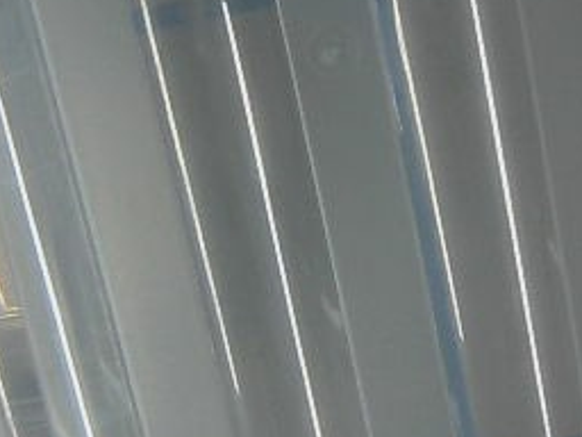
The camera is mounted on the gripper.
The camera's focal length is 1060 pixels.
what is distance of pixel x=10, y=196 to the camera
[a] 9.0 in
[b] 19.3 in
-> b
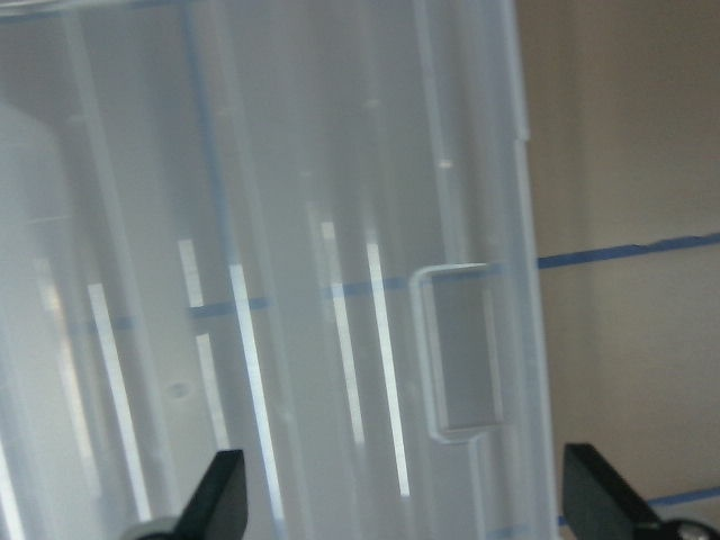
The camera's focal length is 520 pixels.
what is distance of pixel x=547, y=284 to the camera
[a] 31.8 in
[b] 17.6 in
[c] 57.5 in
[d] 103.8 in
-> b
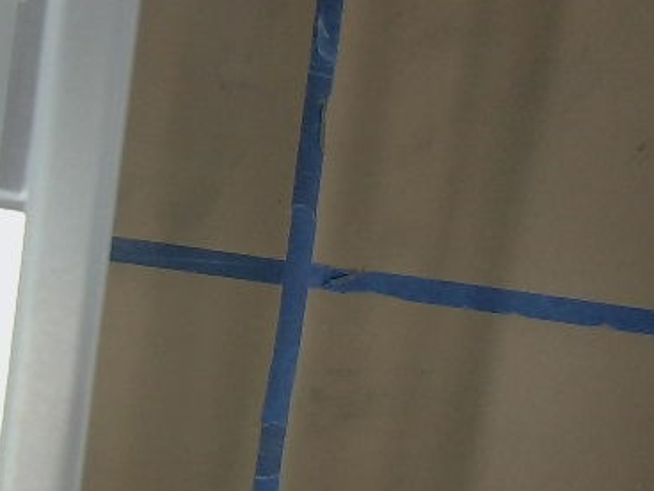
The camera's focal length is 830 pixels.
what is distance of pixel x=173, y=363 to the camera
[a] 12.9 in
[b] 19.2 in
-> a
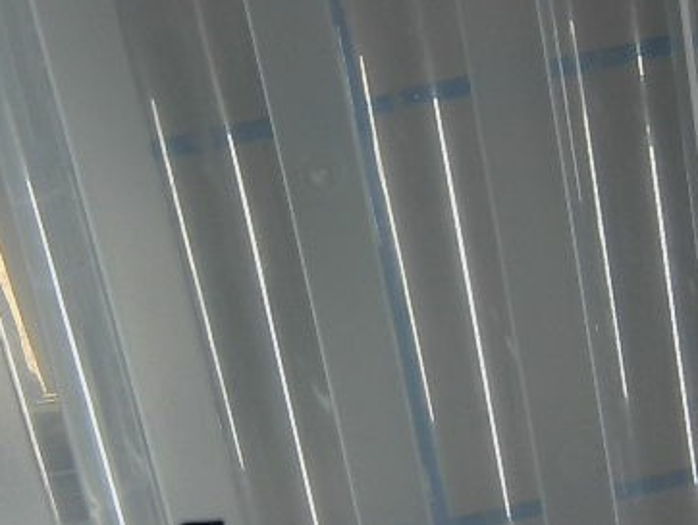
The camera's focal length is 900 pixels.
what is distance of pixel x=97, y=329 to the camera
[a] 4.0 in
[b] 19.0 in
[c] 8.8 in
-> b
